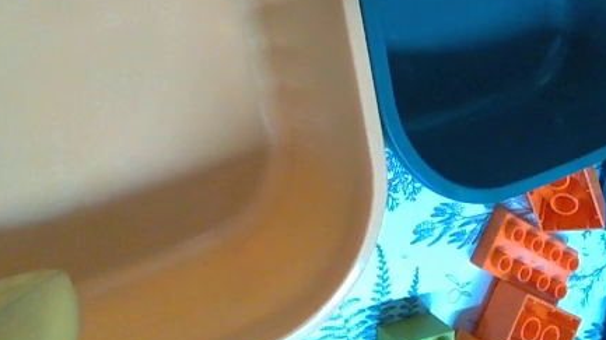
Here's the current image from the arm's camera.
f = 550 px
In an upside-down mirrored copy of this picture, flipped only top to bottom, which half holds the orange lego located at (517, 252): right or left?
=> right
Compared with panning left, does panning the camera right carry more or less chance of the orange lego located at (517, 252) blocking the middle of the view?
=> more
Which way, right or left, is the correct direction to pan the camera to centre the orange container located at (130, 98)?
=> left
